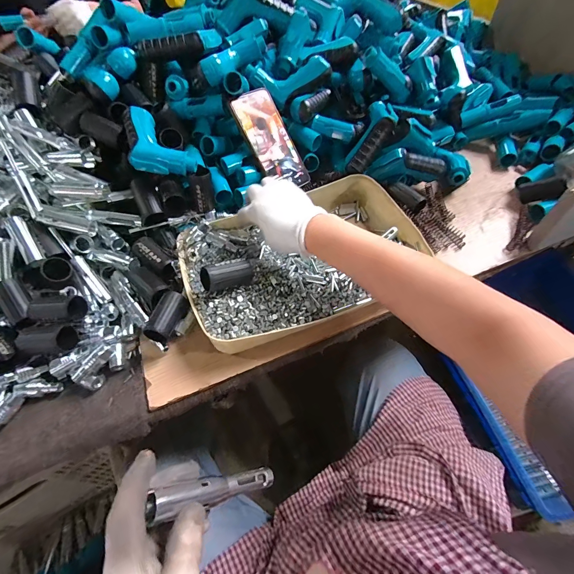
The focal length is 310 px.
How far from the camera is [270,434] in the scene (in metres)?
0.87

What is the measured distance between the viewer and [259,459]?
33.24 inches

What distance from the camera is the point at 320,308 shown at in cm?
39.6

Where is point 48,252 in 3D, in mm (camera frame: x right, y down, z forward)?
(-334, -48, 437)

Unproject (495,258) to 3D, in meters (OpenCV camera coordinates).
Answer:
(0.322, -0.044, 0.482)

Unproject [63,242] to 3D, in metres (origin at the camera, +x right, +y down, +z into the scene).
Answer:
(-0.322, -0.064, 0.449)

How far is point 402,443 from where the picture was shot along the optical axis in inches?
18.13

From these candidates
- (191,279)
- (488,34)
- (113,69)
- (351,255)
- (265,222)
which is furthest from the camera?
(488,34)

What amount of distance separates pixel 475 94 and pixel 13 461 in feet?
3.08

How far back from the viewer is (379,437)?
485 millimetres

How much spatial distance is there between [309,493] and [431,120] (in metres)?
0.64

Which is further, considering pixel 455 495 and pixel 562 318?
pixel 562 318

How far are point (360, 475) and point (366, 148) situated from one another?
500 mm

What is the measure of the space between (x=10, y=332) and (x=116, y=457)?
1.064 ft

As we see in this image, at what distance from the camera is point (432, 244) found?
0.50 metres

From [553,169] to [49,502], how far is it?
1336mm

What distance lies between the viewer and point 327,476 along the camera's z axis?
491 millimetres

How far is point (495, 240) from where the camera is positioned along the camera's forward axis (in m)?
0.50

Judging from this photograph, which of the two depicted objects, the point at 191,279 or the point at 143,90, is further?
the point at 143,90

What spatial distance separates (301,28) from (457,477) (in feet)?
2.36

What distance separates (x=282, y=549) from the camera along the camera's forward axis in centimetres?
36.7

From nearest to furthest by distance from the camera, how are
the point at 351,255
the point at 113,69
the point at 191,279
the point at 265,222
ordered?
the point at 351,255, the point at 265,222, the point at 191,279, the point at 113,69

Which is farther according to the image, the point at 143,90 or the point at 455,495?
the point at 143,90
